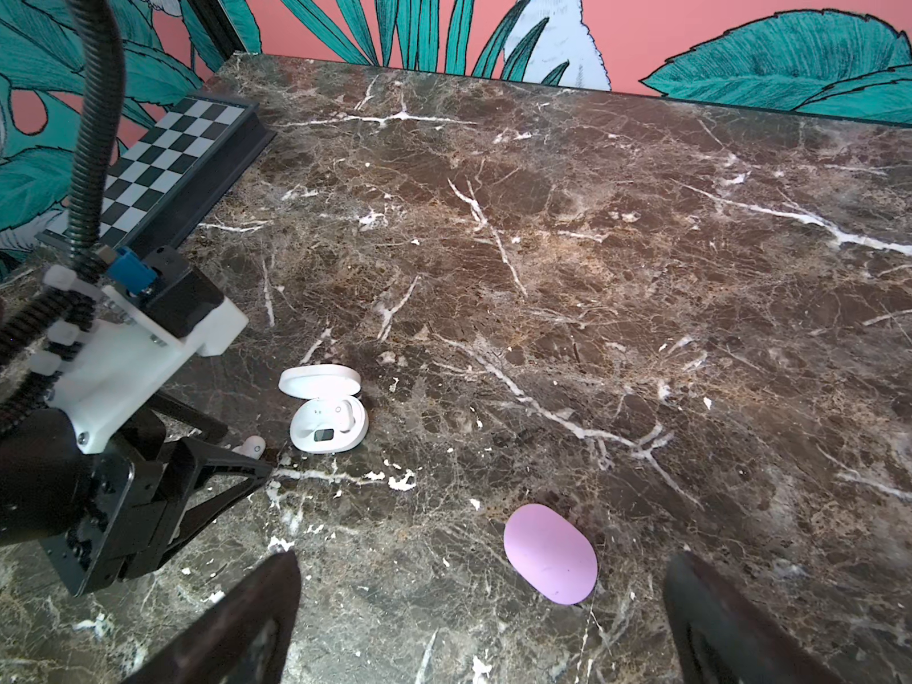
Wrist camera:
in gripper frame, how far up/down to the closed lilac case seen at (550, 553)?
Down: 11.6 centimeters
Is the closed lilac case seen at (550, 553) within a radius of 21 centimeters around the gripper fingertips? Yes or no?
Yes
